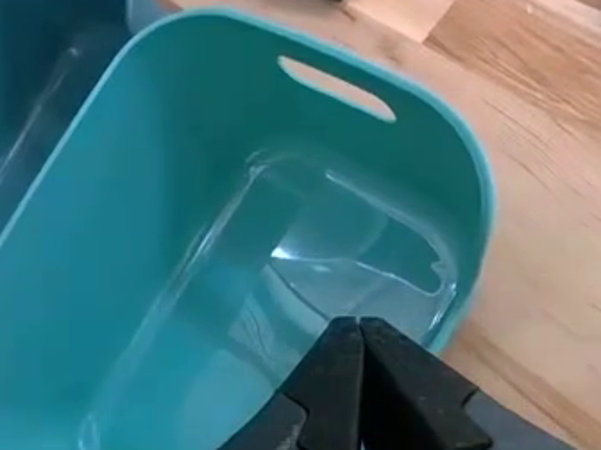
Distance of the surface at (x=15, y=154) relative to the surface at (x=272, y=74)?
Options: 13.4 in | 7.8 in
7.8 in
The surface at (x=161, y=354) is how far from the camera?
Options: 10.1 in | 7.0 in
10.1 in
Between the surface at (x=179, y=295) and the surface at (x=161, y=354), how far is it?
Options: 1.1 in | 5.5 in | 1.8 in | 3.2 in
1.1 in
